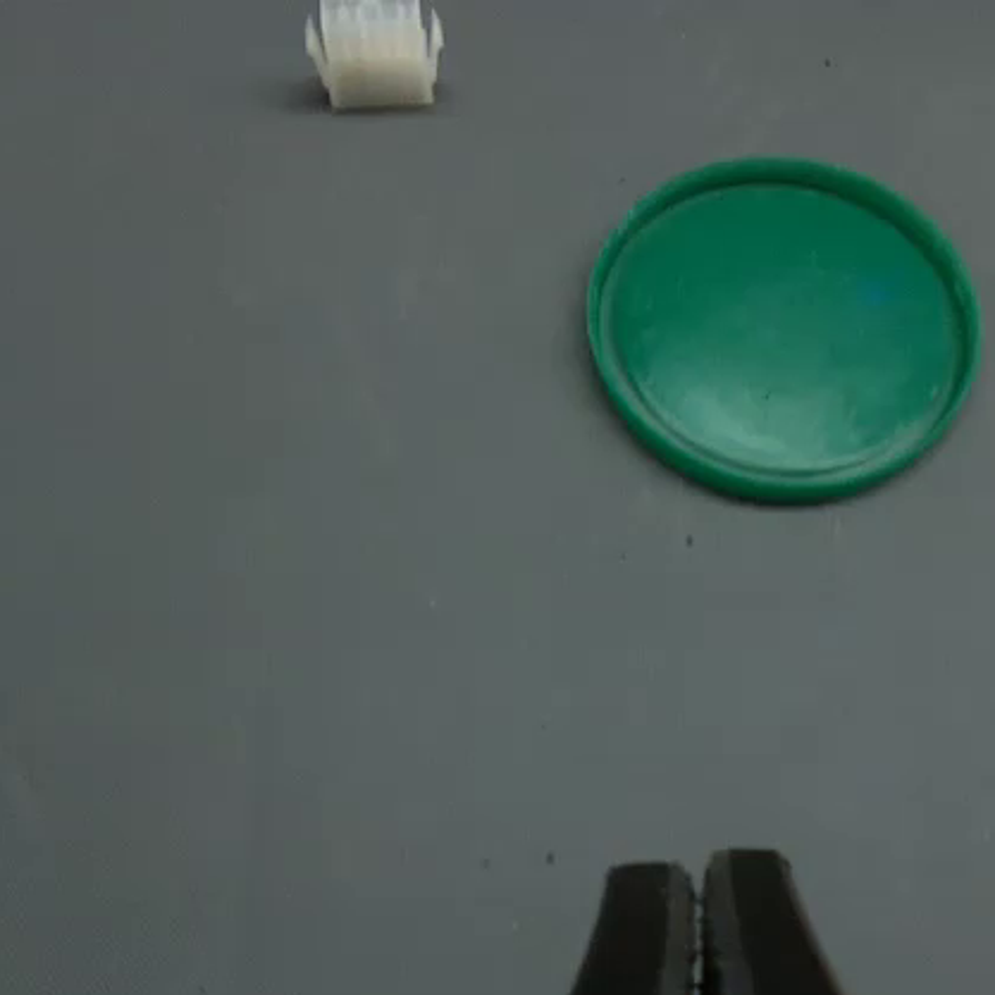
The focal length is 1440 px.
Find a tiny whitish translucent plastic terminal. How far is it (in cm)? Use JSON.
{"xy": [375, 53], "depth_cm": 33.4}
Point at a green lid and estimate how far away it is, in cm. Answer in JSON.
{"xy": [783, 316], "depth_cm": 31.9}
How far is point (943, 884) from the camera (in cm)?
26.9
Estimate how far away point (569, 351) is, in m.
0.318
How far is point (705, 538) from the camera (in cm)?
29.9
